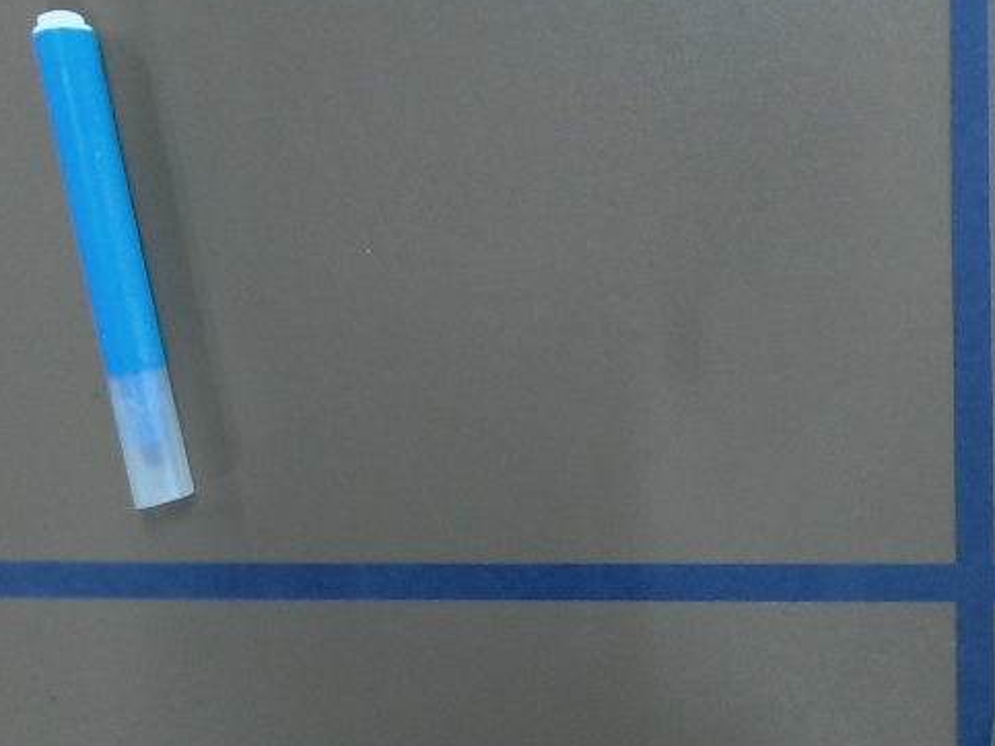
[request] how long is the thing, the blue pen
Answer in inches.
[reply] 5.2 inches.
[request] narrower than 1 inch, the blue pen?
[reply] Yes.
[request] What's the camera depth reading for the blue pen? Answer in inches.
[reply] 9.8 inches.
